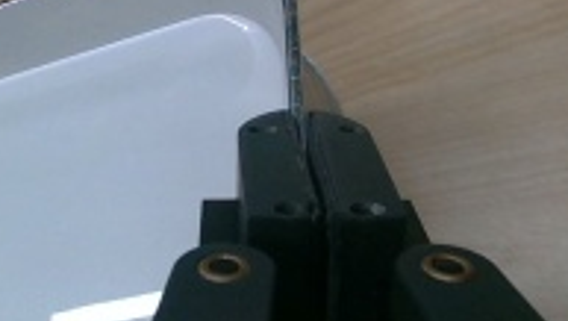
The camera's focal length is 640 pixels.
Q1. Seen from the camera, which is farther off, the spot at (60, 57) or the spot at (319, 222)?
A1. Looks like the spot at (60, 57).

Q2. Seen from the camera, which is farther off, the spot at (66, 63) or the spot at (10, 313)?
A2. Looks like the spot at (66, 63).

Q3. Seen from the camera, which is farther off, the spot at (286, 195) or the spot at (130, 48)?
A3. Looks like the spot at (130, 48).

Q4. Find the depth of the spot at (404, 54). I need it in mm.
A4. I'd estimate 170 mm.

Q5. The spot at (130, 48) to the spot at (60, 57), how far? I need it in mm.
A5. Roughly 23 mm in a straight line.

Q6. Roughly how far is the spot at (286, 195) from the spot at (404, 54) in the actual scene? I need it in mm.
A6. Roughly 103 mm.

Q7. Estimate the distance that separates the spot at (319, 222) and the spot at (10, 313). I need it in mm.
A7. Best guess: 97 mm.

